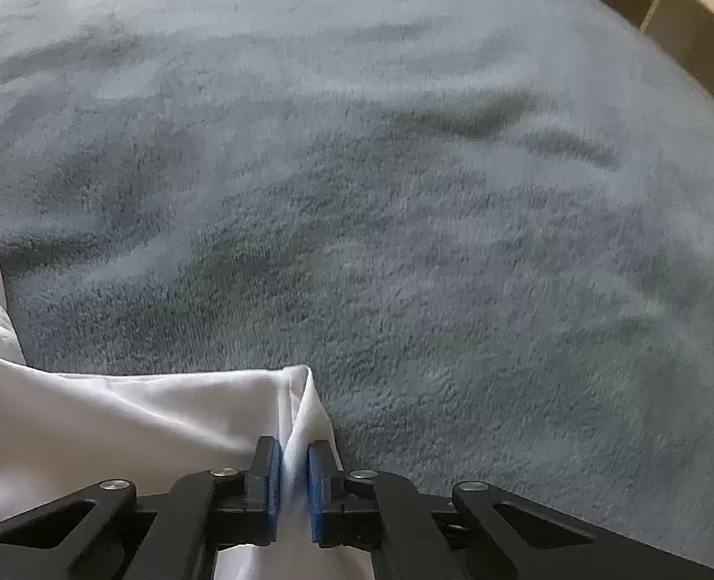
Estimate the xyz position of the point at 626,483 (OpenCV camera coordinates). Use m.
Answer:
(0.116, 0.077, 0.177)

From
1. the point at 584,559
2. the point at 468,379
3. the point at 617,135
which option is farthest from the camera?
the point at 617,135

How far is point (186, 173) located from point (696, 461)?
28.0cm

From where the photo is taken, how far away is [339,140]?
25.1cm

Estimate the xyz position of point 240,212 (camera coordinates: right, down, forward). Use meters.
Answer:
(-0.050, -0.035, 0.213)

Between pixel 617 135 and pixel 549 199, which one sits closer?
pixel 549 199

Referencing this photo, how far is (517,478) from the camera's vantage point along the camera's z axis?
0.170m

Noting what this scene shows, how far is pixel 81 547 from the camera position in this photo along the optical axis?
6.3 cm

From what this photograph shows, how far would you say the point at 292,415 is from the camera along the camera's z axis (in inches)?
5.63

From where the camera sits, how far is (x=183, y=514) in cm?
7.8

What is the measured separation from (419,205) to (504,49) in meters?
0.215

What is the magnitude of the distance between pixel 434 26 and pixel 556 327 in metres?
0.266

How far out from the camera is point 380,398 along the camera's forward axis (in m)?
0.178

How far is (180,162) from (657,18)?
45.76 inches

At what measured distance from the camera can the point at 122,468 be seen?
13.0 cm

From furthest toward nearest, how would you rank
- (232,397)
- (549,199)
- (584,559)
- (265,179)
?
(549,199)
(265,179)
(232,397)
(584,559)

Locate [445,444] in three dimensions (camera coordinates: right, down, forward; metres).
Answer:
(0.033, 0.055, 0.173)

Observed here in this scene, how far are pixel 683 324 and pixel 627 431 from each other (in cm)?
8.7

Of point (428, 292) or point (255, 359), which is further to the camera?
point (428, 292)

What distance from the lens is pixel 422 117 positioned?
0.277 m

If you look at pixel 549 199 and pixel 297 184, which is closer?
pixel 297 184

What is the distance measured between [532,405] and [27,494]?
0.185 metres

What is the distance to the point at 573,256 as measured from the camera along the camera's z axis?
0.240 m
